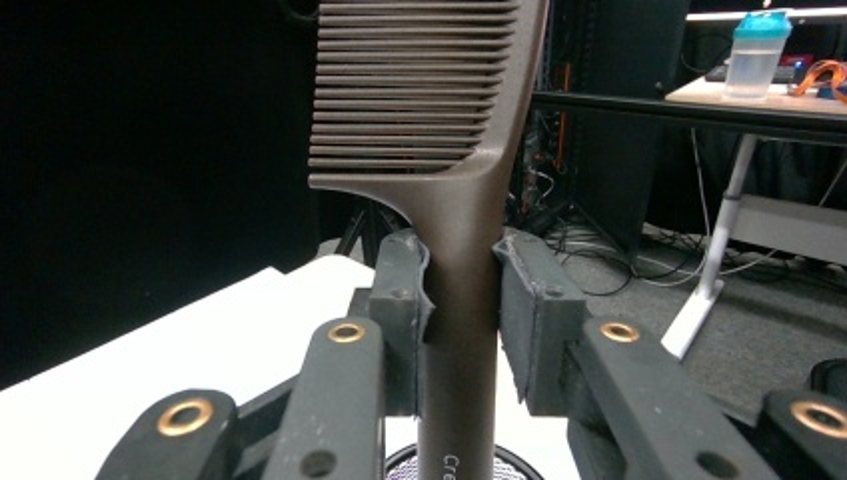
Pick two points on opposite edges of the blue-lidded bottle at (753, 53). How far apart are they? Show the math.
Actual span ≈ 8.5 cm
Edge pixels: (734, 46), (777, 62)
Span in the image = √((777 − 734)² + (62 − 46)²) = 46 px
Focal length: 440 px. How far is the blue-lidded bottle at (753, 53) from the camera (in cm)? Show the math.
Distance from the camera = focal length × actual span / span in the image = 440 × 8.5 / 46 = 81.3 cm
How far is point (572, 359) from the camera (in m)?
0.071
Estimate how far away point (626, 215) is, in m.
1.548
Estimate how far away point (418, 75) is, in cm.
9.3
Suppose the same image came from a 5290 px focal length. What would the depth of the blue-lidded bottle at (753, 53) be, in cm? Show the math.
Distance from the camera = focal length × actual span / span in the image = 5290 × 8.5 / 46 = 977.5 cm
